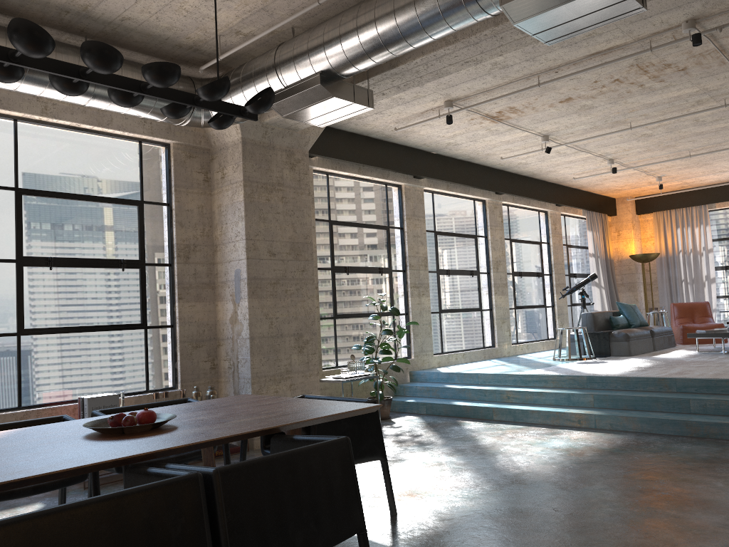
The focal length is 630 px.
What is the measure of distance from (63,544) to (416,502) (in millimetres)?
2759

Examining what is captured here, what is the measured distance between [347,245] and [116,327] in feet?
10.8

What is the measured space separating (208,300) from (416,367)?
11.6ft

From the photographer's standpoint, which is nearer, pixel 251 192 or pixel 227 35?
pixel 227 35

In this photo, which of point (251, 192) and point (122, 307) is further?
point (251, 192)

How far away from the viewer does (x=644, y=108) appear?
25.9ft

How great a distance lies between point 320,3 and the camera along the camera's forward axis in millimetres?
4666

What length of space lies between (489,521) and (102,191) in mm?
4551

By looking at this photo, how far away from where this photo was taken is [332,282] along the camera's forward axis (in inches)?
319

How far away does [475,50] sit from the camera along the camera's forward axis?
16.5 ft

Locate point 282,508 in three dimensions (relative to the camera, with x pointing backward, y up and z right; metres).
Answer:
(-2.42, -0.90, -0.31)

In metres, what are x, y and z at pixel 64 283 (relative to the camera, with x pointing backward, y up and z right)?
(-5.69, -0.09, -2.70)

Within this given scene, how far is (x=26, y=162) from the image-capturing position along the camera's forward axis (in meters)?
5.54

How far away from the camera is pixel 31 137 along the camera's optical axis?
220 inches

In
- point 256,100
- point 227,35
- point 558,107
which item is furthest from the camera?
point 558,107

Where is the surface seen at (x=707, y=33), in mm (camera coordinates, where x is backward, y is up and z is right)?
(-5506, 2095, 2996)

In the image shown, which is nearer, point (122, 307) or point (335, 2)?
point (335, 2)

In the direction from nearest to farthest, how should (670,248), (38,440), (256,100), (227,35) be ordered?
(38,440) < (256,100) < (227,35) < (670,248)

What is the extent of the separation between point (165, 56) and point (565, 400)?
17.9 feet

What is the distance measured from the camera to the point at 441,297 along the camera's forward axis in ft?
32.1

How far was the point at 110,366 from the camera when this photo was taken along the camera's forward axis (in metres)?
5.93

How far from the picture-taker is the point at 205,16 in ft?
17.1

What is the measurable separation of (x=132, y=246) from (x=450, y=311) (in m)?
5.26
